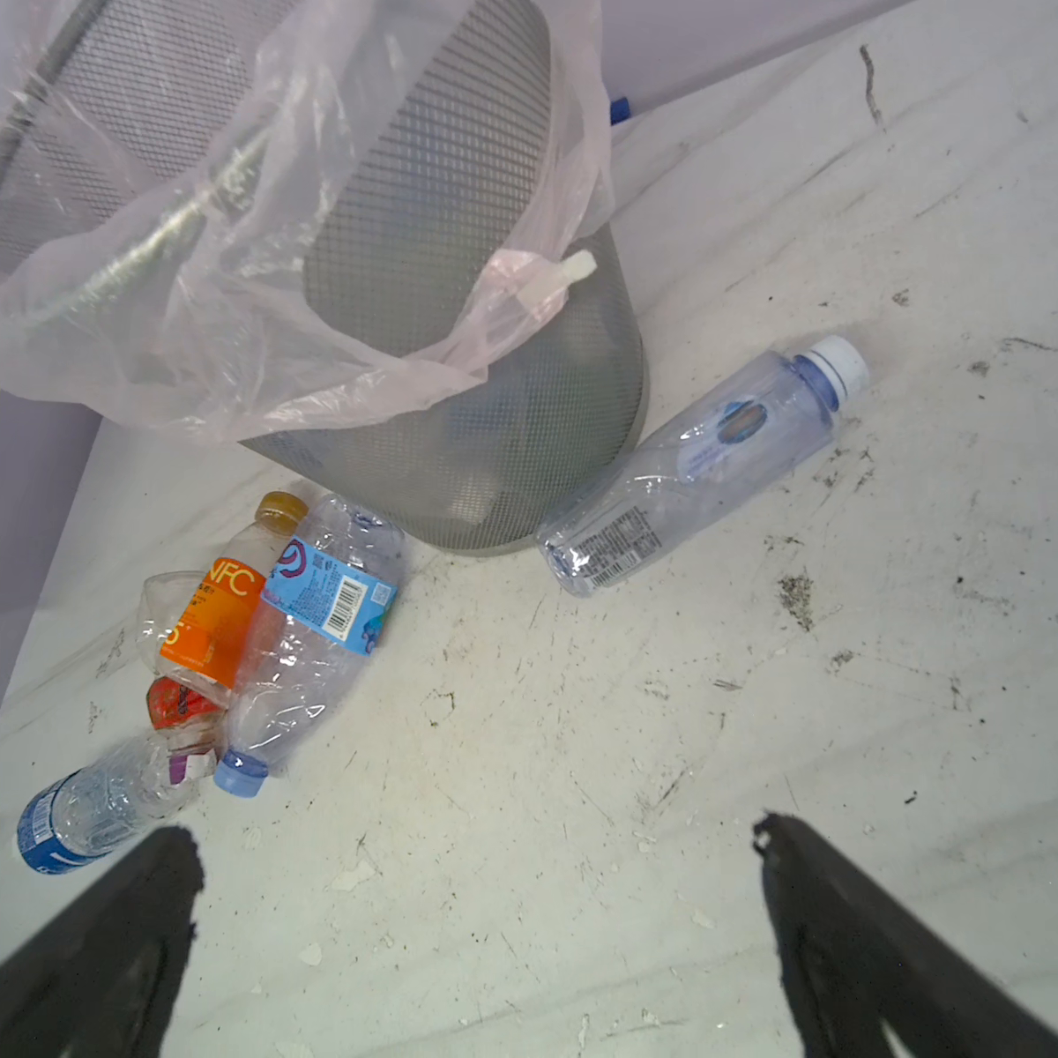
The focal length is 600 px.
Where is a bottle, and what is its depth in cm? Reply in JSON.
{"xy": [759, 424], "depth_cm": 30.0}
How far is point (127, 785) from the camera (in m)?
0.409
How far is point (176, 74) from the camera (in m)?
0.320
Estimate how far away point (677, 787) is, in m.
0.298
